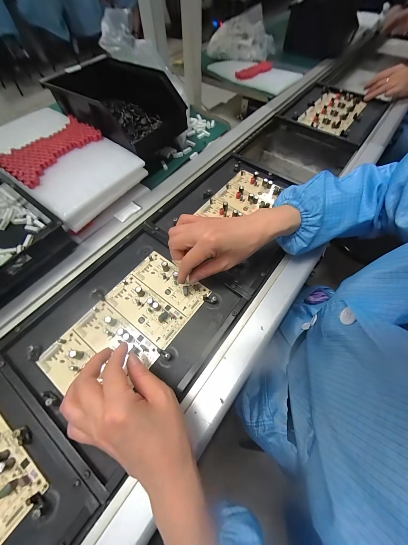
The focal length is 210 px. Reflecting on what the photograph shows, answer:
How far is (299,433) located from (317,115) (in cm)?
75.6

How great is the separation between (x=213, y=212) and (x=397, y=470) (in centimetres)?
38.7

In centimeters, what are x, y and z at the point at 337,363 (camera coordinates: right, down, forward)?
(13.4, 9.2, 21.3)

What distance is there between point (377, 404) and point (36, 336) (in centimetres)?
39.3

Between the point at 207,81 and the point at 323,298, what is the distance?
2.628 feet

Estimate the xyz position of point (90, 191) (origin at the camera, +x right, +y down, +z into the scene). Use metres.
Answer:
(-0.182, -0.129, 0.337)

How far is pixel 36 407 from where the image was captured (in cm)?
25.1

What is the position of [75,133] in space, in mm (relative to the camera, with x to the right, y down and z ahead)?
(-229, -247, 376)

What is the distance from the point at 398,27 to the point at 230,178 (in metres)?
1.417

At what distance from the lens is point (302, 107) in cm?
63.5

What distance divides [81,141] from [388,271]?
1.634 feet

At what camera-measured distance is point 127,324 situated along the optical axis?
1.010 feet

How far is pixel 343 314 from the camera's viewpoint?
0.764 ft

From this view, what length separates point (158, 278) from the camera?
344 mm

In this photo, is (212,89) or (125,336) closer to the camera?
(125,336)

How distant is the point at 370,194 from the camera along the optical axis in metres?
0.291

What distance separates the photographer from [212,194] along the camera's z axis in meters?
0.436

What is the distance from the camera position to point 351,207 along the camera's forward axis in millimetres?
282

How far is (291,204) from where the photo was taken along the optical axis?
0.296 m

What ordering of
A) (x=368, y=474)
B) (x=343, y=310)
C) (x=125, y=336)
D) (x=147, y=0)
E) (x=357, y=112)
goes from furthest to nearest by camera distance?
(x=357, y=112) > (x=147, y=0) > (x=125, y=336) > (x=343, y=310) > (x=368, y=474)

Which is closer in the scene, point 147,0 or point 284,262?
point 284,262

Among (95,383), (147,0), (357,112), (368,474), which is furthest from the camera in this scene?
(357,112)

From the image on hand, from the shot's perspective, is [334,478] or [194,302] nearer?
[334,478]
